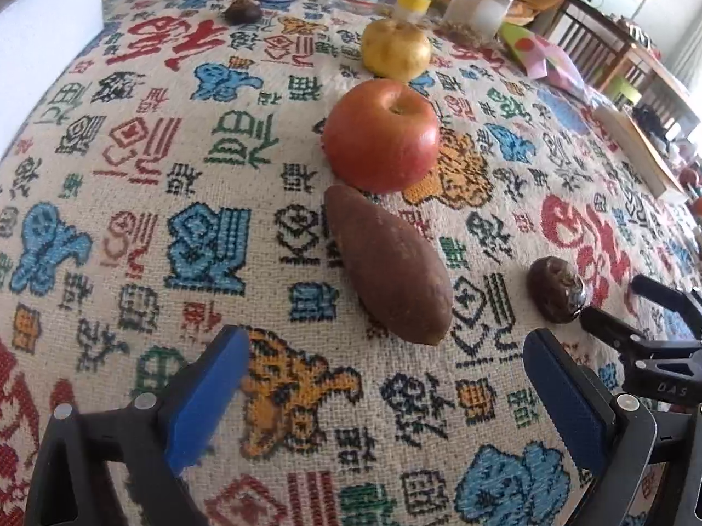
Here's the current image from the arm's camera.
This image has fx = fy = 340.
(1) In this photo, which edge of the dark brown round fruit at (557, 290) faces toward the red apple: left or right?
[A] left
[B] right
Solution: [A]
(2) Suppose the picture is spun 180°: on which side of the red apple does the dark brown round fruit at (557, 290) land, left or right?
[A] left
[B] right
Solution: [A]
